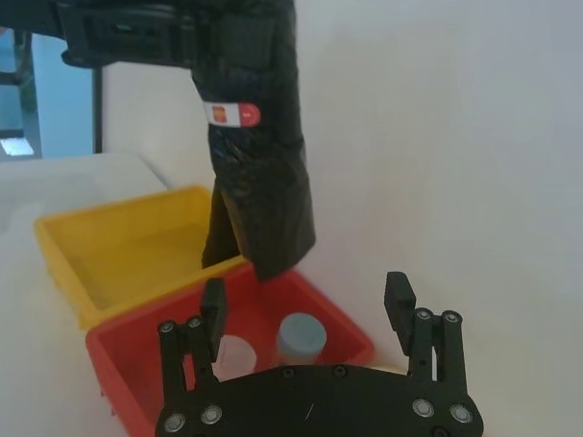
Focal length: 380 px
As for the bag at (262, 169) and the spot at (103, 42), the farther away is the bag at (262, 169).
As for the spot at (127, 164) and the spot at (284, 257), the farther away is the spot at (127, 164).
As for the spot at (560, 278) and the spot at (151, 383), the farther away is the spot at (151, 383).
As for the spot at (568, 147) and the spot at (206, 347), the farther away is the spot at (568, 147).
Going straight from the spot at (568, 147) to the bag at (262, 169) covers 21.9cm.
